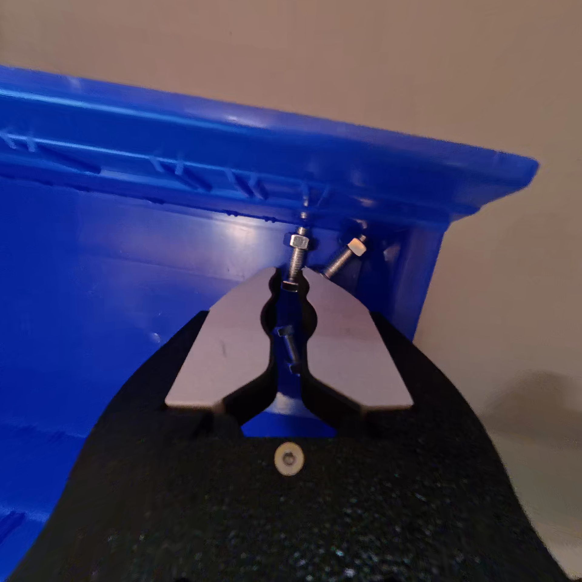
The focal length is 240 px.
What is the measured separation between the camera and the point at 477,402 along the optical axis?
6.79 inches

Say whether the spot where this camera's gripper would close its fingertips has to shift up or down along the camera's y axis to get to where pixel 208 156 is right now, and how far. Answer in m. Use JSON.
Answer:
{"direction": "up", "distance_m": 0.026}

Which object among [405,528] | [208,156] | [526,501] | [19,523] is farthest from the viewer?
[526,501]

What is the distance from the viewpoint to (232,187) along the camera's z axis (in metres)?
0.093

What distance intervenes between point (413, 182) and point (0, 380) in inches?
11.41

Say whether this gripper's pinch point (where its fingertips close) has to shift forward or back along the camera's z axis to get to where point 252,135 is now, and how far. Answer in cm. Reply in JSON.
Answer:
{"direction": "back", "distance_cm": 9.2}

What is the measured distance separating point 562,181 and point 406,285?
125mm

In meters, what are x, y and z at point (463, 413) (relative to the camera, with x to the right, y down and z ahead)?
(0.043, 0.030, 0.061)

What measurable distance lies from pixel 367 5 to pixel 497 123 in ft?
0.306

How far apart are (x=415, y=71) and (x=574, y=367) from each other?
0.211m

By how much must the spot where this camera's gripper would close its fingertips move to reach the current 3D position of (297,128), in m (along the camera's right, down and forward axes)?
(0.002, -0.022, -0.094)

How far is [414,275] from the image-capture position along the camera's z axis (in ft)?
0.346

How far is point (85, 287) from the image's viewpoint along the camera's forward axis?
164mm

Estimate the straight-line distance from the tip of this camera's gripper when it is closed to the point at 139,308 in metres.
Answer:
0.107

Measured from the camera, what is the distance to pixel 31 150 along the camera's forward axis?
7.8cm

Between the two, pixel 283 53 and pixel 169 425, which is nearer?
pixel 169 425

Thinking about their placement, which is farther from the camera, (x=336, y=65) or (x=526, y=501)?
(x=526, y=501)

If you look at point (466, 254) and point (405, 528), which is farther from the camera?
point (466, 254)

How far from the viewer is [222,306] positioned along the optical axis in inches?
3.80

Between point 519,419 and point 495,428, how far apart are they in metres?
0.017

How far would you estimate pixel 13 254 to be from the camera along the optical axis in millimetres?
161

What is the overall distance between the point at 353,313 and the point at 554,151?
0.514 ft

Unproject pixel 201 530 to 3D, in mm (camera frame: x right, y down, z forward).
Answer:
(-15, 39, 40)

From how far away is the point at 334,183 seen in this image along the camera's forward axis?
70mm

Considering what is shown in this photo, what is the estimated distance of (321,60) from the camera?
13.3 centimetres

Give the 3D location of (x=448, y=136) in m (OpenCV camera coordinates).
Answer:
(0.089, -0.087, 0.138)

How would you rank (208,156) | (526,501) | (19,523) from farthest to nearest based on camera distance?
(526,501), (19,523), (208,156)
